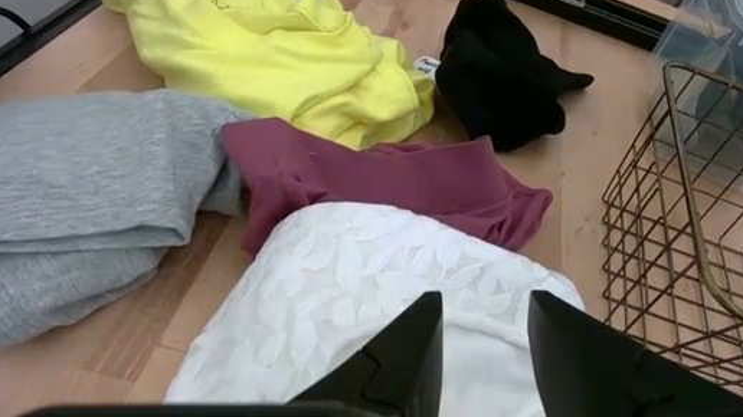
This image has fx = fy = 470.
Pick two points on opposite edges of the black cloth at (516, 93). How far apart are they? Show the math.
True span ≈ 13.9 cm
Endpoints: (445, 31), (559, 131)
Span in pixels = √((559 - 445)² + (131 - 31)²) = 152 px
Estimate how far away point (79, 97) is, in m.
0.276
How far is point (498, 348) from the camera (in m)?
0.225
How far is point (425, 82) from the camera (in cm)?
39.4
